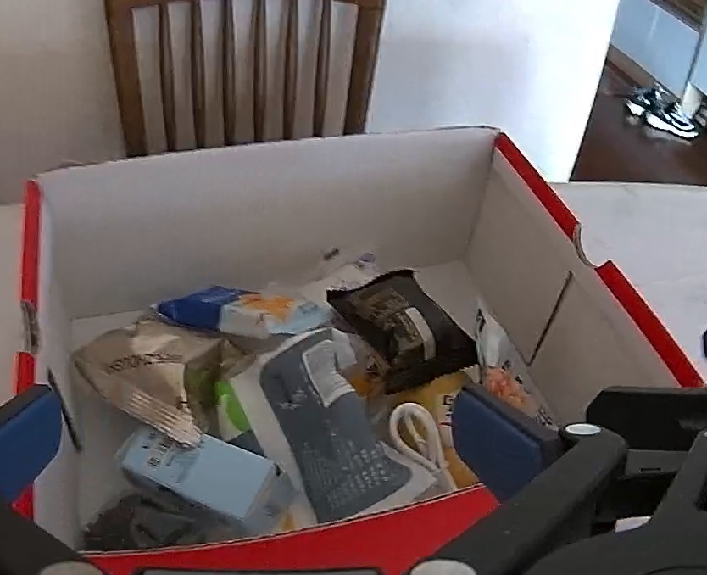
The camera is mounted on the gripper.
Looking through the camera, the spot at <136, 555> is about 17 centimeters away.
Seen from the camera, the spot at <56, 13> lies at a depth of 88 centimeters.
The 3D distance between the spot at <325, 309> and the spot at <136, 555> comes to 19 centimeters.
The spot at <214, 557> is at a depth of 18 centimeters.
